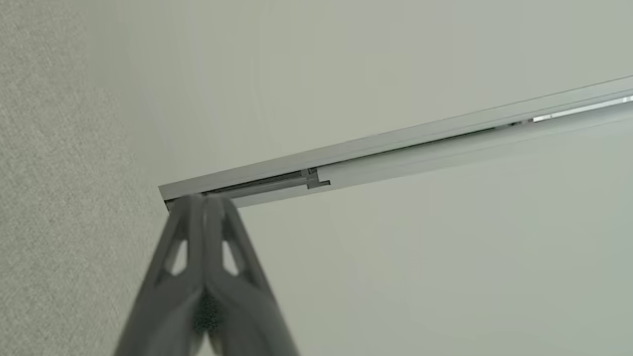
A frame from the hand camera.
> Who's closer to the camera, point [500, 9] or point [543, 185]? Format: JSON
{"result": "point [500, 9]"}
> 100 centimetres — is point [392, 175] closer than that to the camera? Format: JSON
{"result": true}
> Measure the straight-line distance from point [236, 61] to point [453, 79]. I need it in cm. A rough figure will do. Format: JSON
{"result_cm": 29}
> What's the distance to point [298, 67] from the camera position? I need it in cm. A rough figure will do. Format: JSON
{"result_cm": 68}
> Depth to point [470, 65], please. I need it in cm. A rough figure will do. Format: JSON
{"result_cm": 69}
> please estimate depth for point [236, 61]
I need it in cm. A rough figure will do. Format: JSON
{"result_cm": 67}
